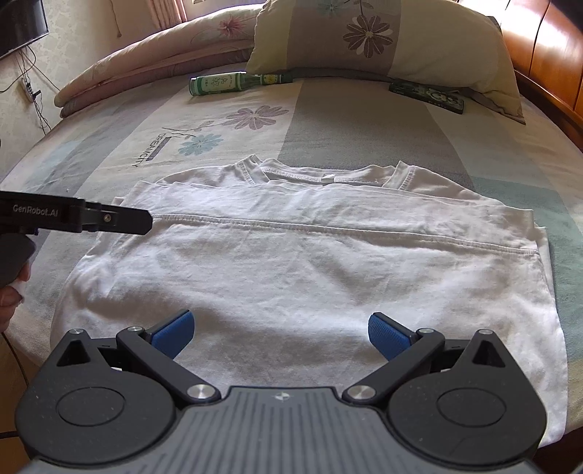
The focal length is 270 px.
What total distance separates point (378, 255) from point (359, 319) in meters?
0.058

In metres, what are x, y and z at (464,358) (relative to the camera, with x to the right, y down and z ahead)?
(0.053, 0.032, 0.061)

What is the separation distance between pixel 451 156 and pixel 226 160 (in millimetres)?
302

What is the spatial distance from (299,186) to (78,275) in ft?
0.844

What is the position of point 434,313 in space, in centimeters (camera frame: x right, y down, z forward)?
(10.6, 4.4, 16.4)

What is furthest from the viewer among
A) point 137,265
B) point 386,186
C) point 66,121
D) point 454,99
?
point 66,121

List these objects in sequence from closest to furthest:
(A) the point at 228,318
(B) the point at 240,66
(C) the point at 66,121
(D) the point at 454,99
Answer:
1. (A) the point at 228,318
2. (D) the point at 454,99
3. (B) the point at 240,66
4. (C) the point at 66,121

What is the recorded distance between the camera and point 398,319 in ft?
0.550

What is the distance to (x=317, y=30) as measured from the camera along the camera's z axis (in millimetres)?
440

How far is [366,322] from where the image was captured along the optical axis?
0.171 m

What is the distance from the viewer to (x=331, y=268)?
204 mm

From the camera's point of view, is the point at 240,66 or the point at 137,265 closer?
the point at 137,265

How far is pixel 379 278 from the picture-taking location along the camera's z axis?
19.1cm

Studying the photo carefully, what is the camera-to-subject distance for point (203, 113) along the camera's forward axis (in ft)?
1.554

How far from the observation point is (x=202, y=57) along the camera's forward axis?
71.8 cm

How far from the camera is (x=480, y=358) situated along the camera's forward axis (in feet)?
0.218

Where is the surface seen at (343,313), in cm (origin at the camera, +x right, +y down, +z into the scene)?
(4.2, 4.3, 17.8)

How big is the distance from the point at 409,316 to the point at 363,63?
1.788 ft

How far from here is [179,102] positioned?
21.49 inches

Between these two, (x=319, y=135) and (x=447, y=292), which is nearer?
(x=447, y=292)

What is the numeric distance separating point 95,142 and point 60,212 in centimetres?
56.7

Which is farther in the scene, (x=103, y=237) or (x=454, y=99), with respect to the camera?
(x=454, y=99)

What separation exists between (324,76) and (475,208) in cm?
47.6
